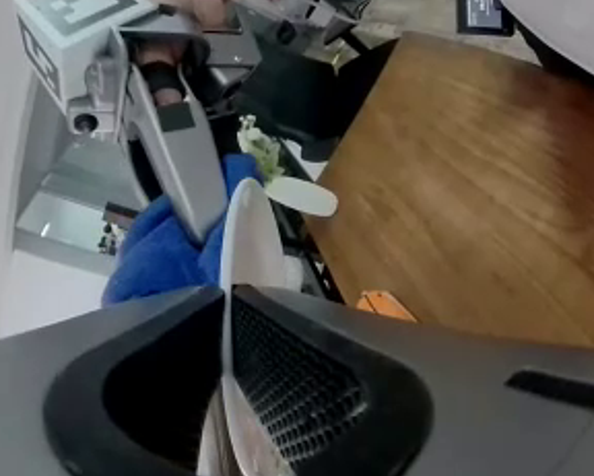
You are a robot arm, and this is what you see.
Determine whether the spot at pixel (442, 262) or the spot at pixel (77, 170) is closer to the camera. Return JSON.

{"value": "spot at pixel (442, 262)"}

Determine whether the spot at pixel (77, 186) or the spot at pixel (444, 256) is closer to the camera. Return JSON.

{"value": "spot at pixel (444, 256)"}

Determine whether the spot at pixel (328, 227) or the spot at pixel (27, 258) is closer to the camera. Return JSON.

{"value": "spot at pixel (328, 227)"}

Can you tell how far the spot at pixel (320, 229) is from the camera, in centimeters? A rough figure will do. Return JSON.

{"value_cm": 87}

From the spot at pixel (27, 258), how far is the spot at pixel (442, 262), in centimeters? A rough figure will do. Return JSON.

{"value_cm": 377}

